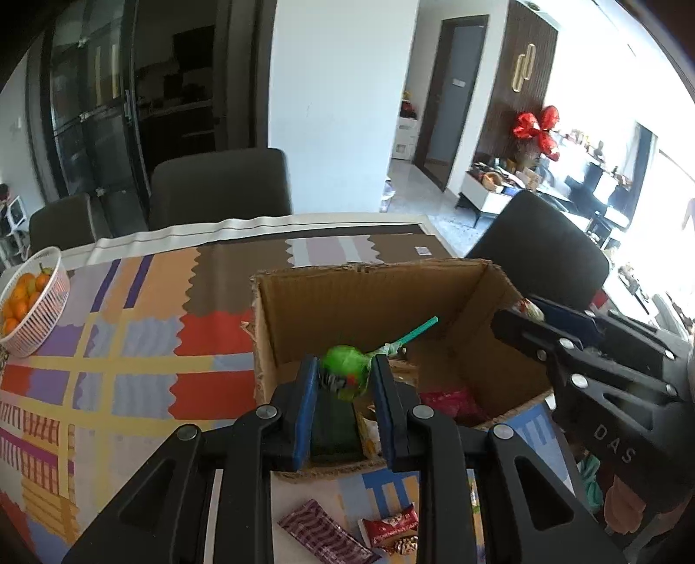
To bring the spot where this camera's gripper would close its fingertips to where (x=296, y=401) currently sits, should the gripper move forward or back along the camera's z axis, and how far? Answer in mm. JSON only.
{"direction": "back", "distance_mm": 45}

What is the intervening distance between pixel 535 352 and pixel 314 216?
51.6 cm

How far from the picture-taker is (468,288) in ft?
0.886

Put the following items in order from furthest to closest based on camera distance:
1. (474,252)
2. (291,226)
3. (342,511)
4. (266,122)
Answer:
(266,122)
(474,252)
(291,226)
(342,511)

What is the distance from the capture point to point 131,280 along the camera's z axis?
0.372 m

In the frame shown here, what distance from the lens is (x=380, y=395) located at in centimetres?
9.1

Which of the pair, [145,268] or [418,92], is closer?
[145,268]

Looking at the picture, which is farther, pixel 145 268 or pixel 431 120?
pixel 431 120

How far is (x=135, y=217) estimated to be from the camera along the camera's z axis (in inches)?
49.81

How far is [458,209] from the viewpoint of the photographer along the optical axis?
2.401 meters

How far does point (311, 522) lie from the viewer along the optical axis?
0.610 ft

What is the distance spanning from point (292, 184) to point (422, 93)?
270.4cm

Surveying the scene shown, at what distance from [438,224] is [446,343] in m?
2.001

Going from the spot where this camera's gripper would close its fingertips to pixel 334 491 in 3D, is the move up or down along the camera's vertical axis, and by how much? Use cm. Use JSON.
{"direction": "down", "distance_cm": 16.4}

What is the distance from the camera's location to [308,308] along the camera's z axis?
236mm

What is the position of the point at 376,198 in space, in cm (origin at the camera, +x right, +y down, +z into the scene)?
(17.9, -53.9, 141.5)

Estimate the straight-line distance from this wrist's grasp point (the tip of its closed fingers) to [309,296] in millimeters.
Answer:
104

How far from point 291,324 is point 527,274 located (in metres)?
0.662

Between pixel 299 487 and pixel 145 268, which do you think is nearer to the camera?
pixel 299 487

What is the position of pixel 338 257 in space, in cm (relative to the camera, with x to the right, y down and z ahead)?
(-1.0, -6.5, 46.4)

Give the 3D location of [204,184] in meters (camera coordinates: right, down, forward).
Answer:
(-0.341, -0.270, 0.547)

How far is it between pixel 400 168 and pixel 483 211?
1377 millimetres

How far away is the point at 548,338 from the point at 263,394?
150 mm

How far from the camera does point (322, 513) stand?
0.195 m

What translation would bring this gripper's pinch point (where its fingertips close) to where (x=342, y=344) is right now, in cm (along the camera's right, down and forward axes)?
(-0.2, 2.1, 16.8)

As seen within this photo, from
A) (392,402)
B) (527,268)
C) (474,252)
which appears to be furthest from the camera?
(474,252)

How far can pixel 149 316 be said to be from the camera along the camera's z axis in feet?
1.079
